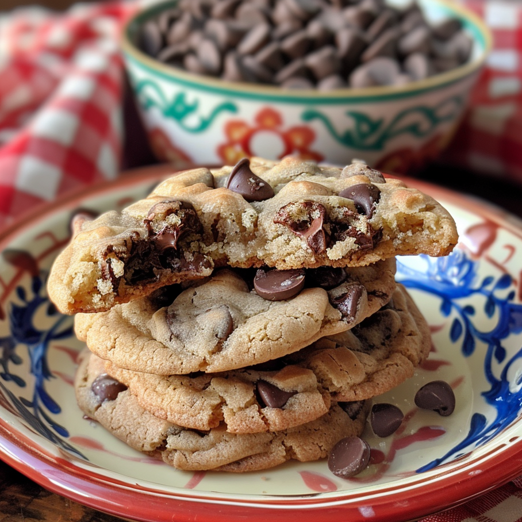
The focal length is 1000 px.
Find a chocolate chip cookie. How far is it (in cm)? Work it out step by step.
Position in the image: (246, 229)
Edges: (57, 258), (433, 200)
Size in pixels = √((433 - 57)² + (258 - 200)²) = 380 px
True size ≈ 8.0 cm
Depth = focal length × true size / size in pixels = 1000 × 8.0 / 380 = 21.1 cm
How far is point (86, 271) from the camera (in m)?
0.203
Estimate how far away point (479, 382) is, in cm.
24.2
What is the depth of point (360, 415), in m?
0.229
